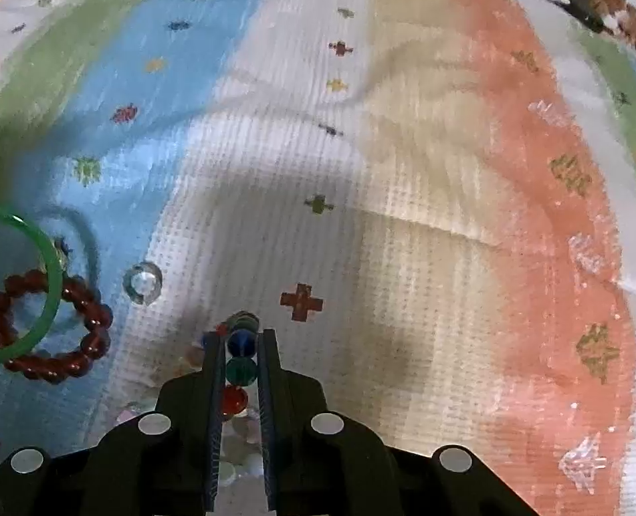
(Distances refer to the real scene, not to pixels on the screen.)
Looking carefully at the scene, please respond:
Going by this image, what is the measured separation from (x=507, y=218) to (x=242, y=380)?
0.196 meters

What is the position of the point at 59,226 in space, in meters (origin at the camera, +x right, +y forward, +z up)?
(-0.148, 0.204, 0.018)

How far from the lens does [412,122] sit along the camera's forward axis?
0.265 meters

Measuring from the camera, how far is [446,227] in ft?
0.753

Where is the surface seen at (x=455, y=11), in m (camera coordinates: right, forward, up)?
(0.157, 0.364, 0.256)

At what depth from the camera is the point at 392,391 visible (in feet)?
0.612

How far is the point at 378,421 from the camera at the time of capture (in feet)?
0.586

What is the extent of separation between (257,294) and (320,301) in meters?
0.031

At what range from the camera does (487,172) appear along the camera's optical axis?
0.255 meters

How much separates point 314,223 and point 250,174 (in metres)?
0.048

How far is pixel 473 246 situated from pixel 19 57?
1.320 feet

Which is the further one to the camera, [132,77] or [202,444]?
[132,77]

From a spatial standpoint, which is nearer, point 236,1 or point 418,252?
point 418,252

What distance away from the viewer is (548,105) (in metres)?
0.309

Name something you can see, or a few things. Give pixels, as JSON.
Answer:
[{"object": "multicolour bead bracelet", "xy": [239, 369]}, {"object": "clear ring", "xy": [142, 283]}]

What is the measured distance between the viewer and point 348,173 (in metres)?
0.236

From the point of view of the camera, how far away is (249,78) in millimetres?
274

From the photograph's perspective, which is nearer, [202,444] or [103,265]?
[202,444]
